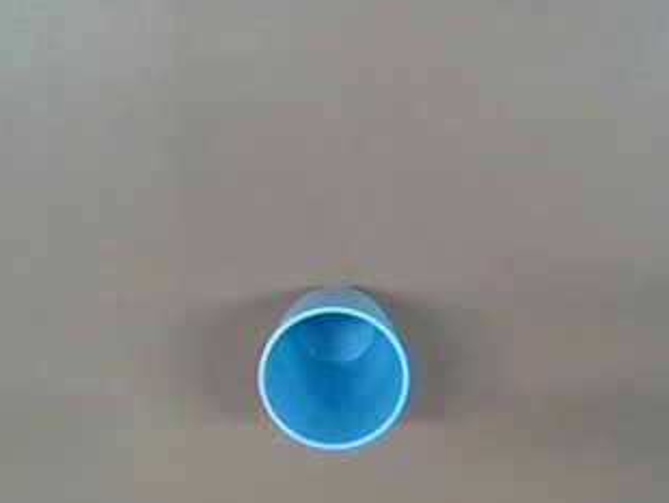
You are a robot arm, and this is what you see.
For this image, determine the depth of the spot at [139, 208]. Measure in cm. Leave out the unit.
52
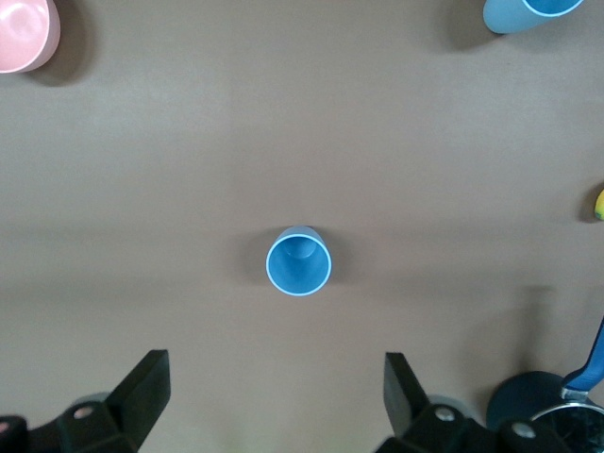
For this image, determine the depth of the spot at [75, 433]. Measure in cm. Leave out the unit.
10
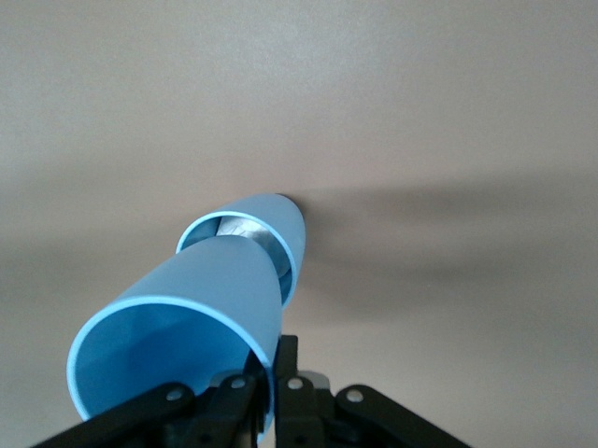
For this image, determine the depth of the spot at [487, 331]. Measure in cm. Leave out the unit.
32
